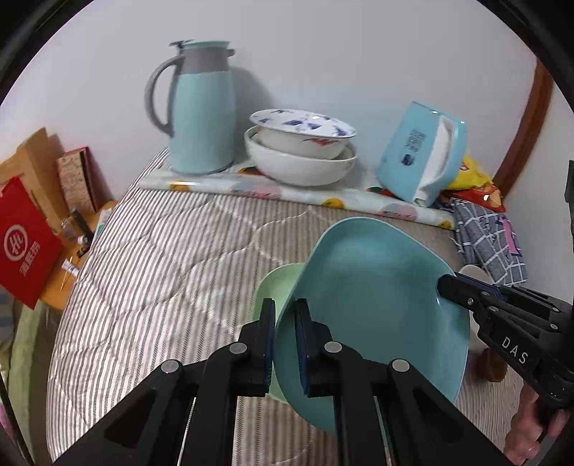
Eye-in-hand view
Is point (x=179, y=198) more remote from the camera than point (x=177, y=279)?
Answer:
Yes
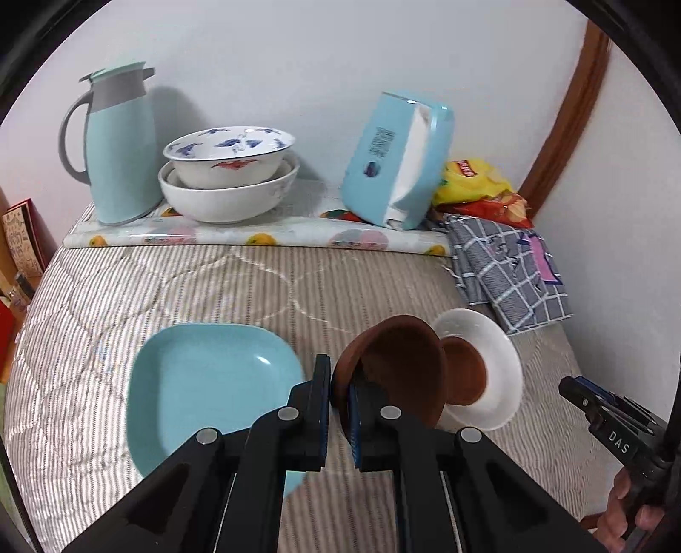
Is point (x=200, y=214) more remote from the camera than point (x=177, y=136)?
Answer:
No
